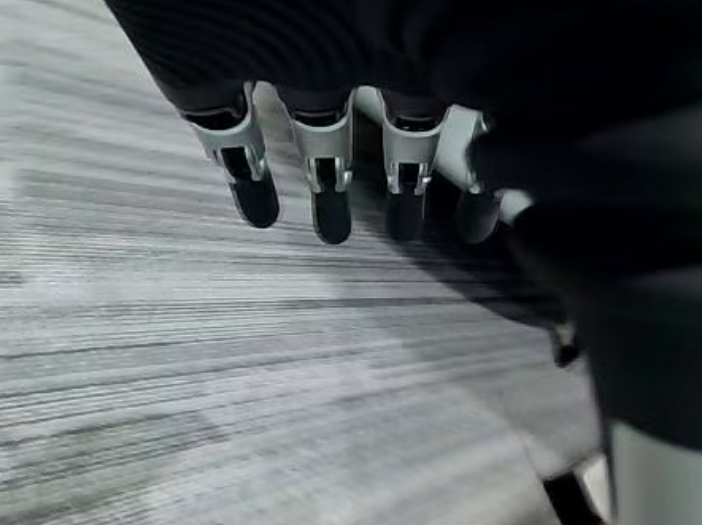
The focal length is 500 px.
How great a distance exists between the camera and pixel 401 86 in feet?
0.288

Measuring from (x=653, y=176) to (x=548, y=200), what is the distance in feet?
0.040

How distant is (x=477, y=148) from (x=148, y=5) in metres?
0.055

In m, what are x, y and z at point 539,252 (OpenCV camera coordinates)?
(0.023, -0.001, 0.061)

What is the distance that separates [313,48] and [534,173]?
43 mm

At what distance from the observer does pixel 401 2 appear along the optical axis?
0.063 metres

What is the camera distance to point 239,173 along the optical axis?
0.534 ft

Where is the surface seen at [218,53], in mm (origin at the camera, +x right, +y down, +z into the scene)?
(-22, -34, 90)

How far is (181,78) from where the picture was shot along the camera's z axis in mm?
101

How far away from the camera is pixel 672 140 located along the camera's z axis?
0.154ft

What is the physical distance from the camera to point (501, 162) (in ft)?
0.207

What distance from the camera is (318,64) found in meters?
0.086

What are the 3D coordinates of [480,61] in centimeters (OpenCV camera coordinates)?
(1.4, -2.2, 5.8)

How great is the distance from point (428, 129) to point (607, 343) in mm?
116

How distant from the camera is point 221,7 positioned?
8.0 centimetres

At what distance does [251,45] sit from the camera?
86mm

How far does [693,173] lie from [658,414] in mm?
27

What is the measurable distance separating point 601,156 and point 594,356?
0.024 meters
